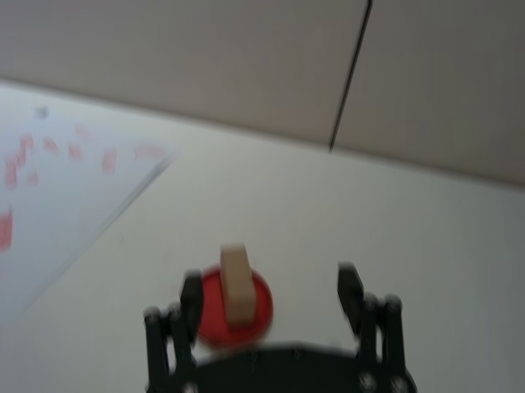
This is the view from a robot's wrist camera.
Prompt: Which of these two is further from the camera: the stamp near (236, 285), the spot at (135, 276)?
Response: spot at (135, 276)

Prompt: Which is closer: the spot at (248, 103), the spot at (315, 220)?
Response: spot at (315, 220)

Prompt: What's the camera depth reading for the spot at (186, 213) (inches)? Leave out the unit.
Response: 12.5

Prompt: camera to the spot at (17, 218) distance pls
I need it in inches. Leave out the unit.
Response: 11.5

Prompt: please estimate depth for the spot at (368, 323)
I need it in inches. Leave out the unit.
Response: 5.7

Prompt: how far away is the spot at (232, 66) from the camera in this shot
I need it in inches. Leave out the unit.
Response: 15.2

